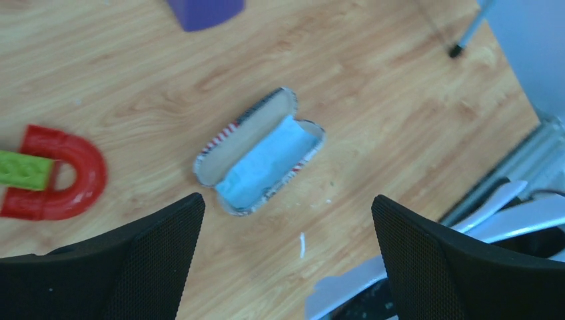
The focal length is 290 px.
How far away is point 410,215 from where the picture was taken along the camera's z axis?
110mm

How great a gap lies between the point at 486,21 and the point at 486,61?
8.3cm

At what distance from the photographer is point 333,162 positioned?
42.3 cm

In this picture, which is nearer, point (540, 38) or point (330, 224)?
point (330, 224)

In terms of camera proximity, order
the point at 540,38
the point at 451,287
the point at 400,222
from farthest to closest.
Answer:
the point at 540,38 > the point at 400,222 > the point at 451,287

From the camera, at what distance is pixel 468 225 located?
152 mm

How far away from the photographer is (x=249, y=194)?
360mm

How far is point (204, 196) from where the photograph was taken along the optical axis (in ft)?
1.187

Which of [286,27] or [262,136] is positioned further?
[286,27]

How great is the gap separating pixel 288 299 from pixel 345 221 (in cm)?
13.3

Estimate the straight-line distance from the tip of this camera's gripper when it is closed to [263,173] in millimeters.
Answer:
225

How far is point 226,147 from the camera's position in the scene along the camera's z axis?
1.099 ft

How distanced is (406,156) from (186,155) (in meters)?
0.337

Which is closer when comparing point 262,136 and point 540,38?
point 262,136

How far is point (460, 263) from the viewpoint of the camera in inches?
2.87

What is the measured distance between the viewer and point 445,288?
3.13 inches

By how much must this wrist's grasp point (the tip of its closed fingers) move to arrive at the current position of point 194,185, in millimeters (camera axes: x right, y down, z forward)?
(-115, 9, 210)

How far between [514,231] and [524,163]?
54.3 cm

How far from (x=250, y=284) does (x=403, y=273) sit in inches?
11.76

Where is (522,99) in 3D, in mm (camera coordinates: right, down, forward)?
(470, -128, 570)

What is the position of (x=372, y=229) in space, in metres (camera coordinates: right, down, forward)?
(0.127, 0.099, 0.432)

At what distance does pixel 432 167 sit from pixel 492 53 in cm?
28.0

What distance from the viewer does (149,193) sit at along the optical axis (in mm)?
342

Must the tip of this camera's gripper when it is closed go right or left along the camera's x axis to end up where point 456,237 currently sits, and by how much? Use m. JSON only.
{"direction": "right", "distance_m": 0.054}

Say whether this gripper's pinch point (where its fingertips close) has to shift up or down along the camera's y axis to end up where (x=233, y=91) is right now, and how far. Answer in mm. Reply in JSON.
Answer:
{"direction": "up", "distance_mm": 115}

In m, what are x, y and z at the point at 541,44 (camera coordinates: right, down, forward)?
(0.488, -0.228, 0.547)

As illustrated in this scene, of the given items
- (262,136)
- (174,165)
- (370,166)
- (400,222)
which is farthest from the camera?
(370,166)
